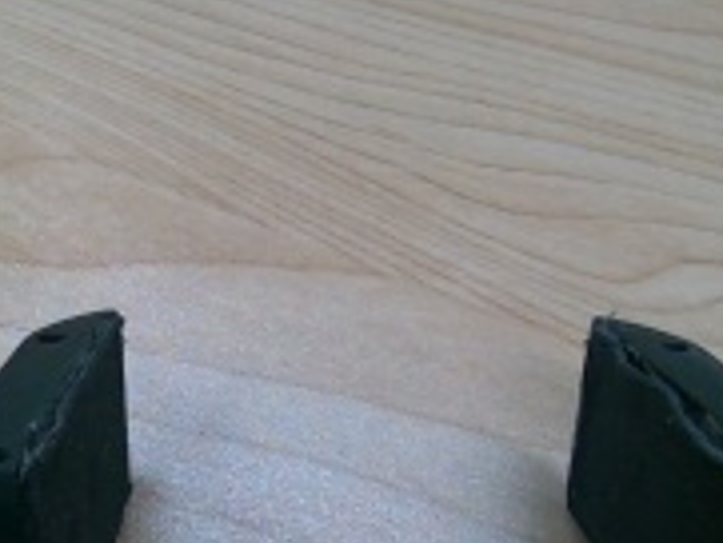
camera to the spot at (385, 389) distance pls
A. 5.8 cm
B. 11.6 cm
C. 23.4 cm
B.
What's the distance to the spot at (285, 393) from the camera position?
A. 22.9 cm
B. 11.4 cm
B.
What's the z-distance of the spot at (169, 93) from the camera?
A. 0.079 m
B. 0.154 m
B.
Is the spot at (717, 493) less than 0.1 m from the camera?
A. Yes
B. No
A.
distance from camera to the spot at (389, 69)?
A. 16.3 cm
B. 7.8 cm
A.
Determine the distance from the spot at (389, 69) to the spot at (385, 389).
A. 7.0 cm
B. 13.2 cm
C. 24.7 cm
A.
